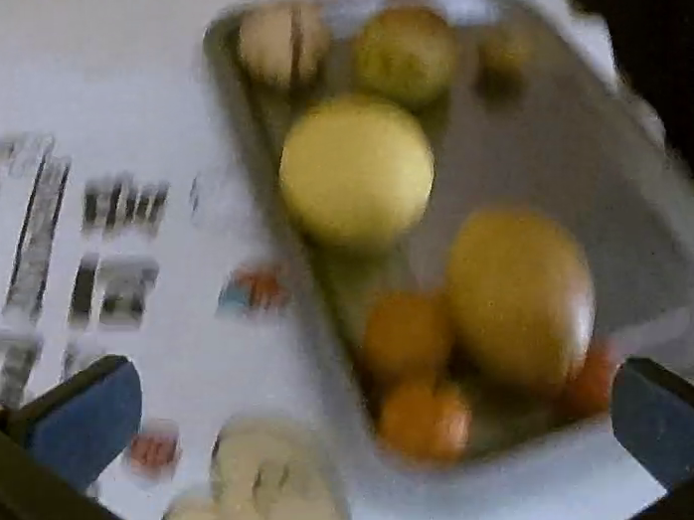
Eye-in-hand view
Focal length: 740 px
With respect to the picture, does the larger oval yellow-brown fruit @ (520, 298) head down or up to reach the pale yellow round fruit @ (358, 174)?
up
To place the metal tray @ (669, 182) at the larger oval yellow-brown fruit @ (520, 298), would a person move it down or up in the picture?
down
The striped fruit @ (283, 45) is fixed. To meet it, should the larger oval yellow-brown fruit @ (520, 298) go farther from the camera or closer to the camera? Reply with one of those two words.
farther
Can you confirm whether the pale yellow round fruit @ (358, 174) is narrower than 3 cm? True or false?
false
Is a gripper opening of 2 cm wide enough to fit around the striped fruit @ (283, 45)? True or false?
false
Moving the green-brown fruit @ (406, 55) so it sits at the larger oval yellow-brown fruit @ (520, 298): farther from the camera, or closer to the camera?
closer
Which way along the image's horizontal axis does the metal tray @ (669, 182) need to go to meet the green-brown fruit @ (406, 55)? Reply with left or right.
left
